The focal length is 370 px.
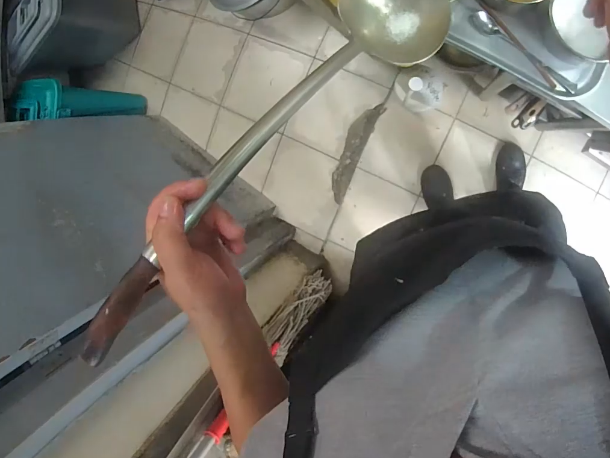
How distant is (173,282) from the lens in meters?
0.278

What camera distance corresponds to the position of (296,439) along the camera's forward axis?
21.9 cm

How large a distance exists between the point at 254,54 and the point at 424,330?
51.71 inches

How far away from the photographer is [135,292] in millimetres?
269

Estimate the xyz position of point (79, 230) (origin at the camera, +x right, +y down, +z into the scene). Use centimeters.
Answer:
(-52.6, 1.3, 73.8)

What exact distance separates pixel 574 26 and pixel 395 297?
0.454 m

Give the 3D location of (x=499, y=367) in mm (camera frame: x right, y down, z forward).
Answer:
(110, 85, 186)

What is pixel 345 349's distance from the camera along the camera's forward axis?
28.0cm

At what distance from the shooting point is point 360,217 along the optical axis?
1.336 m

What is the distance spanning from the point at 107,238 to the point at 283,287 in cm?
56.5

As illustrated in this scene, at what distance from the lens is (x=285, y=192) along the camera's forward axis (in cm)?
142.3

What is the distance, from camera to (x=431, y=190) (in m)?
1.227

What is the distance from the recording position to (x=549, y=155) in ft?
3.423

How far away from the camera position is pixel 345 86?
124.3cm

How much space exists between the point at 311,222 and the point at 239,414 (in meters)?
1.078

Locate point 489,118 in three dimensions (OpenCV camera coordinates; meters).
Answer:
(0.599, -0.367, 1.079)
